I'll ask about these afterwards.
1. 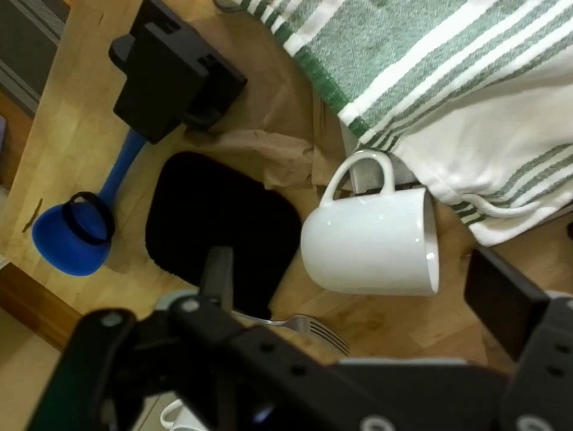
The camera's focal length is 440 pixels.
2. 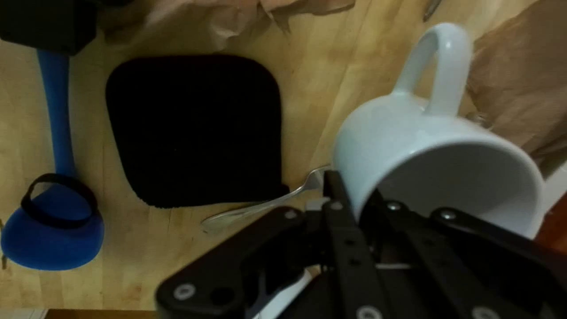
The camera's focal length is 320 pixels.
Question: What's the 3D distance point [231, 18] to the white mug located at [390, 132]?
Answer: The distance from point [231, 18] to the white mug located at [390, 132] is 16.5 cm.

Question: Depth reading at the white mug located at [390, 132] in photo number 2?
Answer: The white mug located at [390, 132] in photo number 2 appears at a camera distance of 14.8 cm.

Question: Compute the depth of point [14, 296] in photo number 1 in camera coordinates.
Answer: The depth of point [14, 296] in photo number 1 is 220.2 cm.

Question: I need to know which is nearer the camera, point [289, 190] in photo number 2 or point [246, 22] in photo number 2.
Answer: Between point [289, 190] in photo number 2 and point [246, 22] in photo number 2, the one closer to the camera is point [246, 22] in photo number 2.

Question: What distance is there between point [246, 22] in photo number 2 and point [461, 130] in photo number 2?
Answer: As the crow flies, point [246, 22] in photo number 2 to point [461, 130] in photo number 2 is 18.4 cm.

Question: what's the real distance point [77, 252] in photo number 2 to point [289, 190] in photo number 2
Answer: Measured in 3D, the distance from point [77, 252] in photo number 2 to point [289, 190] in photo number 2 is 22.6 cm.

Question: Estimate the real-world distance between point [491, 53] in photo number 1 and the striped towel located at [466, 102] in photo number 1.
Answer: The distance of point [491, 53] in photo number 1 from the striped towel located at [466, 102] in photo number 1 is about 4.0 cm.

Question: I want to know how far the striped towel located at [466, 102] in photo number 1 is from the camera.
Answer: In camera coordinates, the striped towel located at [466, 102] in photo number 1 has a depth of 30.5 cm.

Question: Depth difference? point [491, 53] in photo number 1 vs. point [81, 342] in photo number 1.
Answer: Point [491, 53] in photo number 1 sits deeper in the scene than point [81, 342] in photo number 1, by 17.4 cm.

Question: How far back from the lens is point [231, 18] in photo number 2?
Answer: Judging by eye, point [231, 18] in photo number 2 is 24.9 cm from the camera.

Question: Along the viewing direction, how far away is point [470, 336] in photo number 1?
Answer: The range from the camera to point [470, 336] in photo number 1 is 43.8 cm.

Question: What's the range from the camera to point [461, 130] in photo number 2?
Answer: Point [461, 130] in photo number 2 sits 13.0 cm from the camera.

